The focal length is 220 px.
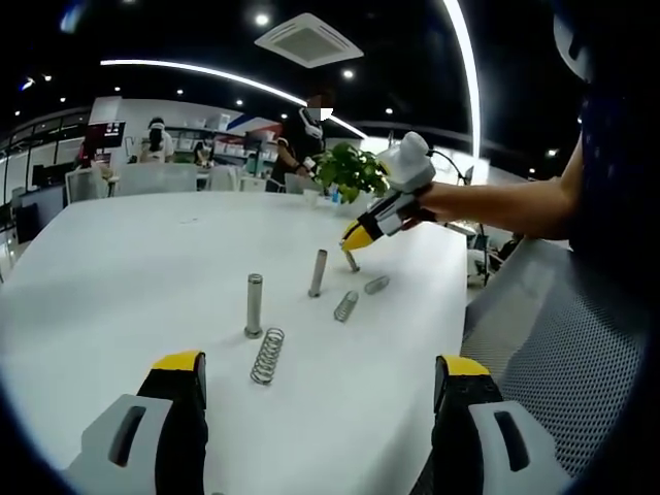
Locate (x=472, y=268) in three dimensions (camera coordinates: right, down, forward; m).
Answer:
(2.259, 0.194, 2.852)

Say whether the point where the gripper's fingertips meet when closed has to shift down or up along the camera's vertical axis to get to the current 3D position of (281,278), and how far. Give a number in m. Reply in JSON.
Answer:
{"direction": "up", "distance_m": 0.027}

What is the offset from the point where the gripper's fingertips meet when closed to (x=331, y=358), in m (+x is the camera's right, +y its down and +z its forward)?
(0.000, 0.030, 0.059)

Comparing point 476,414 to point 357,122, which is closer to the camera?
point 476,414

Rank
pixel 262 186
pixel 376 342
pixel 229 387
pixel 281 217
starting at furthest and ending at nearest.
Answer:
1. pixel 262 186
2. pixel 281 217
3. pixel 376 342
4. pixel 229 387

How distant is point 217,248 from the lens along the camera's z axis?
0.348 meters

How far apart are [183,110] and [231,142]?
4.943 ft

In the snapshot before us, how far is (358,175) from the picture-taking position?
83.0 centimetres

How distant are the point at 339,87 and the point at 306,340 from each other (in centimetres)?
445.2

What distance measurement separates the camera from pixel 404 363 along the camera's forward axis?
181mm

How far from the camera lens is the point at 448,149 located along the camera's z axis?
3.907m

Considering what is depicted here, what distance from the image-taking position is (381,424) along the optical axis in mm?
116

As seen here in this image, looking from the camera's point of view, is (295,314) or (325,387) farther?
(295,314)

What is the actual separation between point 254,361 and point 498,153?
521.6 centimetres

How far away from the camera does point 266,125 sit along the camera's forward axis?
4682 millimetres

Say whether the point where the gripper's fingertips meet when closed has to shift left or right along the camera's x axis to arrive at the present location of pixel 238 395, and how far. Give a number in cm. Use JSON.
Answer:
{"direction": "left", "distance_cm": 6.4}

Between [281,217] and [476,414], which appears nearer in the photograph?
[476,414]

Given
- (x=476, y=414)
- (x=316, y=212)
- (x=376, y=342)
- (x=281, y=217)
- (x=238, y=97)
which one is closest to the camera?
(x=476, y=414)

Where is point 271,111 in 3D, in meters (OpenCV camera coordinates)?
(-1.383, -3.580, 4.436)

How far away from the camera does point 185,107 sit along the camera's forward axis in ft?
10.246

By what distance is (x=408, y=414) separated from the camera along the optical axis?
0.412 feet

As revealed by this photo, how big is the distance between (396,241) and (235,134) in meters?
5.185

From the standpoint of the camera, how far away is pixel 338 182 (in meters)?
0.852

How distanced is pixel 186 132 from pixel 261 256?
5008 mm

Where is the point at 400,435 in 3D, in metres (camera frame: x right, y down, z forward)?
(0.051, 0.124, 0.106)

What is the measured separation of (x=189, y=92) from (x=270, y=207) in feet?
15.802

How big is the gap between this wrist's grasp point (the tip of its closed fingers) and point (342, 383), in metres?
0.055
